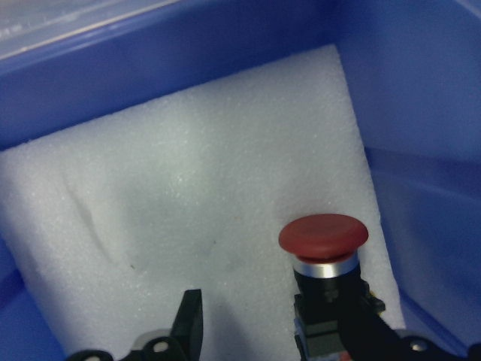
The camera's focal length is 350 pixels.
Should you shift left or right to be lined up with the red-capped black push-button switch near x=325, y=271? Right!
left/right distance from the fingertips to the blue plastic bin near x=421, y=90 It comes to 1.8 in right.
